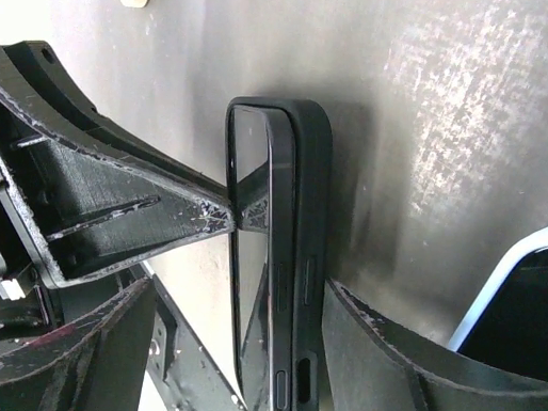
[request] How far do I shift left or right to line up with the black phone case seen at 310,126?
[reply] 2.3 cm right
[request] For this image, determine the depth of the black phone case seen at 310,126.
[reply] 13.0 cm
